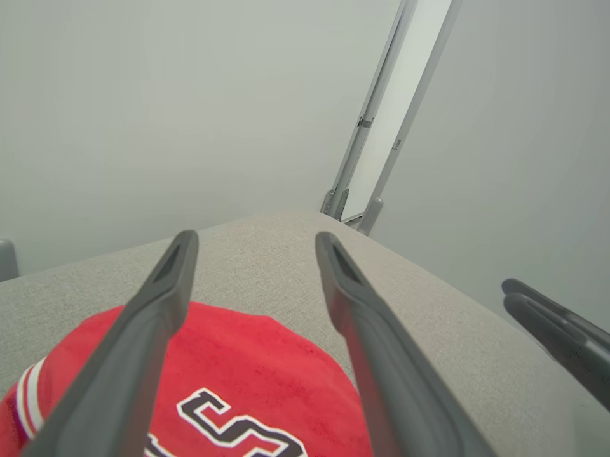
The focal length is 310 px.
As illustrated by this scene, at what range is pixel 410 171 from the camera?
1224mm

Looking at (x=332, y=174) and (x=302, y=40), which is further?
(x=332, y=174)

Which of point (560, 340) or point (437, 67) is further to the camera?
point (437, 67)

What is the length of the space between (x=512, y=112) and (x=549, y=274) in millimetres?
496

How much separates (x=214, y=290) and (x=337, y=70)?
79.4 centimetres

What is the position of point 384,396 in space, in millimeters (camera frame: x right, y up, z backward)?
(15, -33, -63)

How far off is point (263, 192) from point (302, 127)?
8.85 inches

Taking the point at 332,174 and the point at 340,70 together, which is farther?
the point at 332,174

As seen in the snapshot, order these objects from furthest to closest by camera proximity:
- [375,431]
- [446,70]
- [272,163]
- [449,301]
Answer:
[446,70] → [272,163] → [449,301] → [375,431]

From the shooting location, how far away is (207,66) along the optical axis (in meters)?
0.599

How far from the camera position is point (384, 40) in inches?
39.14

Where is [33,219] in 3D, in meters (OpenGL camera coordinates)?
(-0.485, 0.016, -0.490)

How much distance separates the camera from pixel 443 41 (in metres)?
1.041

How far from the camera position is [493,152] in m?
1.027

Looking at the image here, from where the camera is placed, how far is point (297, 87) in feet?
2.679

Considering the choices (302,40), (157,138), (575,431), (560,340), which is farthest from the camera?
(302,40)

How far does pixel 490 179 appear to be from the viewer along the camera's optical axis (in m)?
1.051

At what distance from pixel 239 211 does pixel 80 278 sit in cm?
59.3

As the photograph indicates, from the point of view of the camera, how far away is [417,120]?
116.7 centimetres

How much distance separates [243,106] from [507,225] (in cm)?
88.6

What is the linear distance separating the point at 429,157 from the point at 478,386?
3.114ft

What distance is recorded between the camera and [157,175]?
0.636 metres

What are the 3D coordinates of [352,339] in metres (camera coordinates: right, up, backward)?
(0.011, -0.027, -0.078)
